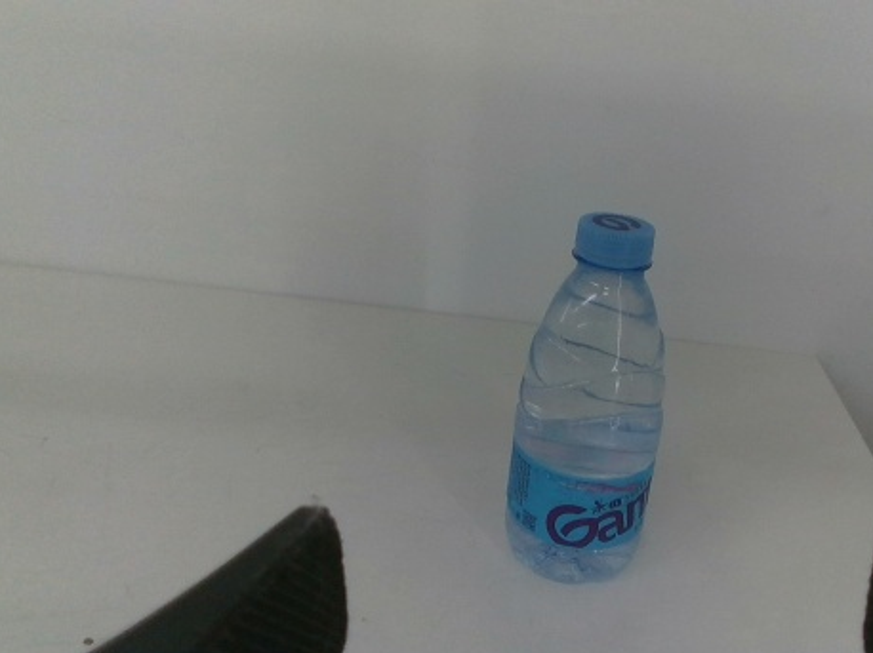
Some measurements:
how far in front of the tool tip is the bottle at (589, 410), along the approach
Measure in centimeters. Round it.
Roughly 22 cm.
